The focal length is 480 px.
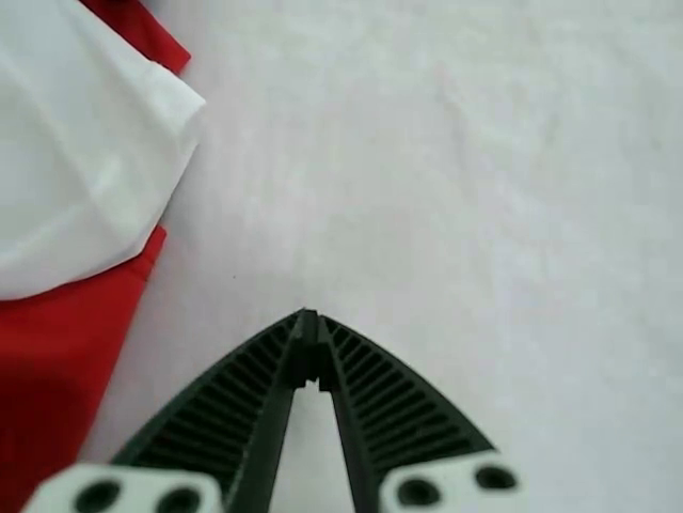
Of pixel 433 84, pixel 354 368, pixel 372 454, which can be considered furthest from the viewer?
pixel 433 84

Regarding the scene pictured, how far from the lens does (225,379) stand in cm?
10.0

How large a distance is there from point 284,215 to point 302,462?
7.3cm

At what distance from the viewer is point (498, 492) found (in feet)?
0.241

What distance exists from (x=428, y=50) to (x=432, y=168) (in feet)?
0.122

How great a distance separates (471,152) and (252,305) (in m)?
0.080

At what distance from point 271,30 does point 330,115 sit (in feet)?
0.119

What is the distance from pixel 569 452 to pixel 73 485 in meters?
0.117

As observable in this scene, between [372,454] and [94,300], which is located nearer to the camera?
[372,454]

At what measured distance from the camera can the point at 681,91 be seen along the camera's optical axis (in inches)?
5.31

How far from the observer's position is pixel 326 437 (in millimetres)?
140

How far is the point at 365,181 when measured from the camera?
0.147 meters

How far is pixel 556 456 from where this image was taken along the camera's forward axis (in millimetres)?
129

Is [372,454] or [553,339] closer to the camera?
[372,454]

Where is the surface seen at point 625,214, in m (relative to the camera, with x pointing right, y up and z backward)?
(0.078, 0.012, -0.134)

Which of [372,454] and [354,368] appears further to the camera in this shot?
[354,368]

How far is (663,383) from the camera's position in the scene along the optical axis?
127 millimetres

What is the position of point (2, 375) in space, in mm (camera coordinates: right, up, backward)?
(-85, -29, -120)

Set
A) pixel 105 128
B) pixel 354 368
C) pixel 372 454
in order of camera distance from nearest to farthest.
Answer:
pixel 372 454
pixel 354 368
pixel 105 128

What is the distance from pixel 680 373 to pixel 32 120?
0.171 metres

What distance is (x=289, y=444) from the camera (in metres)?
0.141

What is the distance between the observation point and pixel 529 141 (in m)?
0.140

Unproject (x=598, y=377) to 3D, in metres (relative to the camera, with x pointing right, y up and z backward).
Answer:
(0.069, -0.032, -0.130)
